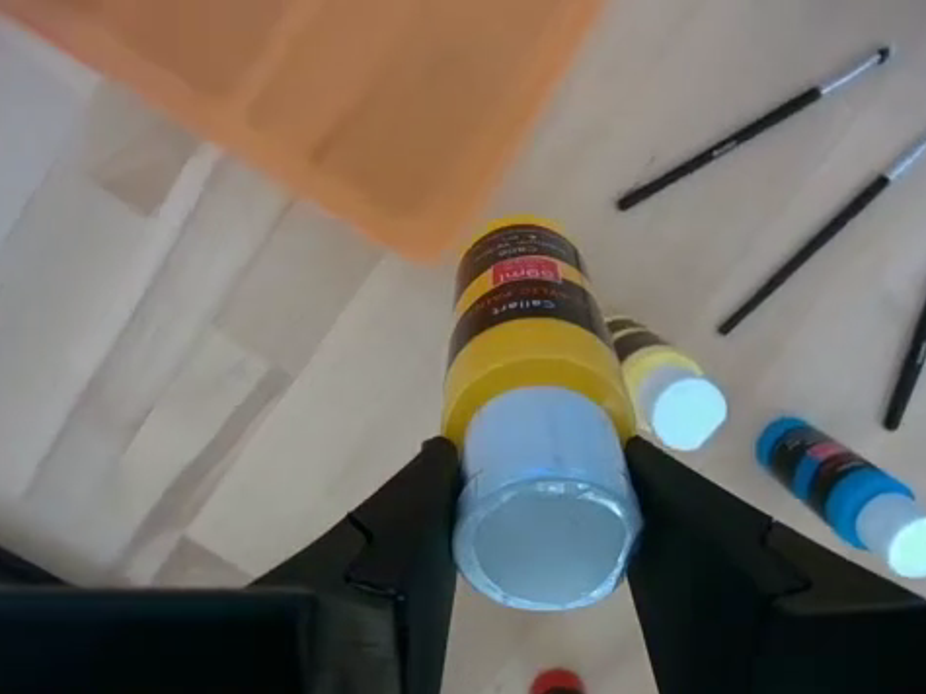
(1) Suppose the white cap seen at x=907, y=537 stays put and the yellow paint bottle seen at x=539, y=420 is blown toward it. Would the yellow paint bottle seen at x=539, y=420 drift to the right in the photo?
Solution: yes
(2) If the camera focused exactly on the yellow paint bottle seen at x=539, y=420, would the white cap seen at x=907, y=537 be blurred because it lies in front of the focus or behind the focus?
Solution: behind the focus
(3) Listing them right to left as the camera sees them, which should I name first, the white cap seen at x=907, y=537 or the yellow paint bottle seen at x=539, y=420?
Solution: the white cap
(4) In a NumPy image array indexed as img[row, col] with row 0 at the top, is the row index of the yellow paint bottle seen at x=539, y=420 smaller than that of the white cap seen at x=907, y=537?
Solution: yes
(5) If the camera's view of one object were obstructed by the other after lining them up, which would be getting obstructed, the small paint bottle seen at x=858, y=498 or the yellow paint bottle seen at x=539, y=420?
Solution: the small paint bottle
